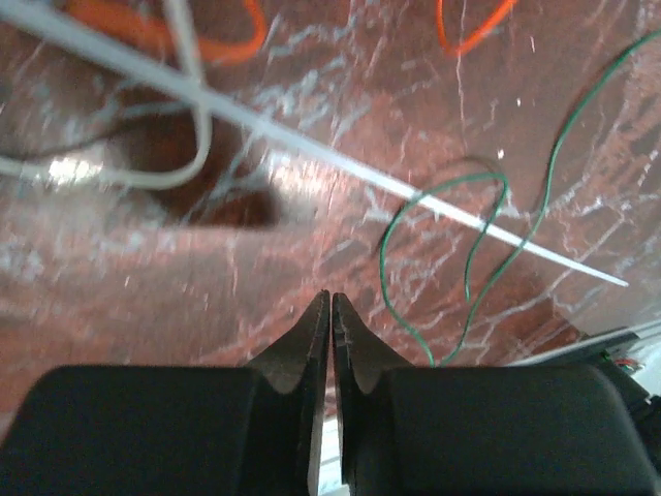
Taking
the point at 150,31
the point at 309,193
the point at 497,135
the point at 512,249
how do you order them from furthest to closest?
the point at 512,249 → the point at 497,135 → the point at 309,193 → the point at 150,31

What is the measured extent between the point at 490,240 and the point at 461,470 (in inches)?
8.60

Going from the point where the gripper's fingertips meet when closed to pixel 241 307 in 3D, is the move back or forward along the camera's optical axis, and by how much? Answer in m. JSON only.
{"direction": "forward", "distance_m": 0.027}

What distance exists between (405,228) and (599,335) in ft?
1.292

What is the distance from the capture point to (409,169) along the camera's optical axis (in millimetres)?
170

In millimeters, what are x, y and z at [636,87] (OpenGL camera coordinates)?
(154, 82, -202)

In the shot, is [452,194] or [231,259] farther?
[452,194]

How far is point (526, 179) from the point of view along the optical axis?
0.688 feet

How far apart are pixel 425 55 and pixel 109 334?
0.510 ft

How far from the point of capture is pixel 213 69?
113mm

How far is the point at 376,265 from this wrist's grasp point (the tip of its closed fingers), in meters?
0.059

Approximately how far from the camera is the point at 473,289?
0.849 feet

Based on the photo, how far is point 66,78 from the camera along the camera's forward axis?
0.326ft

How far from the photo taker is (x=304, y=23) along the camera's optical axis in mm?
116

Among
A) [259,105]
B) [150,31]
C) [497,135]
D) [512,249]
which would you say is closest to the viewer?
[150,31]

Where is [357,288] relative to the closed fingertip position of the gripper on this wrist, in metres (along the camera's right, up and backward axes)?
(0.019, -0.002, -0.055)

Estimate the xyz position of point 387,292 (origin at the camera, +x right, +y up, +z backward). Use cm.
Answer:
(3.0, -2.4, -21.9)

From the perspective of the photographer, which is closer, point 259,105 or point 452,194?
point 259,105

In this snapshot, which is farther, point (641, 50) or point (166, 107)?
point (641, 50)

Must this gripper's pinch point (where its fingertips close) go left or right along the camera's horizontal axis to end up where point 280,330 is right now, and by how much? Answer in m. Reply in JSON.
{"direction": "left", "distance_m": 0.019}

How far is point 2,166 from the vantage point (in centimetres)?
10.5

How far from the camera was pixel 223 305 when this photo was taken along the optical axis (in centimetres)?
17.2

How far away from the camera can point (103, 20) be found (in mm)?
95

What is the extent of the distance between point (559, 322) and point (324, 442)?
9.48 inches

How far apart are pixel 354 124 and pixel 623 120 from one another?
16.7 centimetres

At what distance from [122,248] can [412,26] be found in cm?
12.1

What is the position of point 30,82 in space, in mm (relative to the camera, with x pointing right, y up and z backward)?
(-73, 40, -97)
